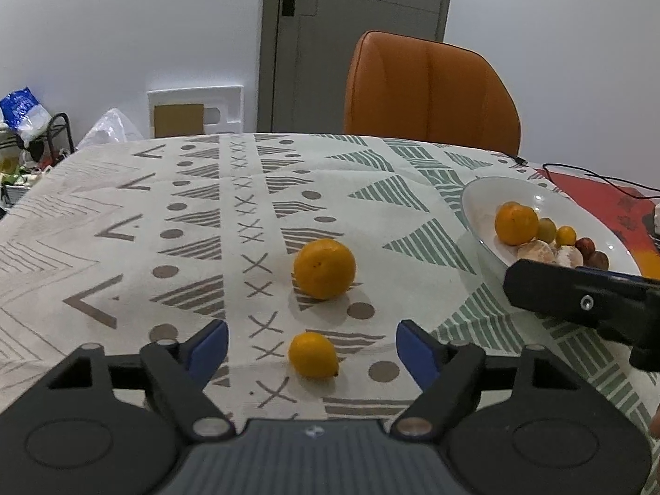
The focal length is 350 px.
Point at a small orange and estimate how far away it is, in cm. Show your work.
Location: (314, 355)
Endpoints: (288, 356), (337, 356)
Size in the image = 337 − 288 = 49 px
Physical size ≈ 2.6 cm
Distance = focal length × physical size ÷ size in the image = 350 × 2.6 ÷ 49 = 18.6 cm
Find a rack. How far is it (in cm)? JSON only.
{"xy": [28, 141], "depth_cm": 116.5}
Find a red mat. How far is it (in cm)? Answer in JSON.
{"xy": [606, 202], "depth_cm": 45.5}
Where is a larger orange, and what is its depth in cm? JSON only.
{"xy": [324, 268], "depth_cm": 21.1}
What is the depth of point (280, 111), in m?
1.580
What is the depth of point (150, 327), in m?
0.191
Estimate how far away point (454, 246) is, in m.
0.284
